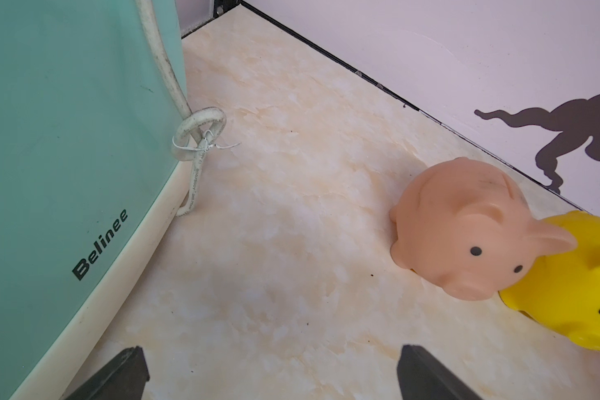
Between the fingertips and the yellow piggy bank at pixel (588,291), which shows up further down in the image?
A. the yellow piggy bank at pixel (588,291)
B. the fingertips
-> B. the fingertips
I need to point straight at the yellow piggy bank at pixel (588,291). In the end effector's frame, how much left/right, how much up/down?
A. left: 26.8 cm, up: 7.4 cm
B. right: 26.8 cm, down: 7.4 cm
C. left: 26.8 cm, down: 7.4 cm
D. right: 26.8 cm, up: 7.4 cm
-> B. right: 26.8 cm, down: 7.4 cm
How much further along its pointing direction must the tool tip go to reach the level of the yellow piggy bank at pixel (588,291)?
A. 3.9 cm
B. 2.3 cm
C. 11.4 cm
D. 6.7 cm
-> C. 11.4 cm
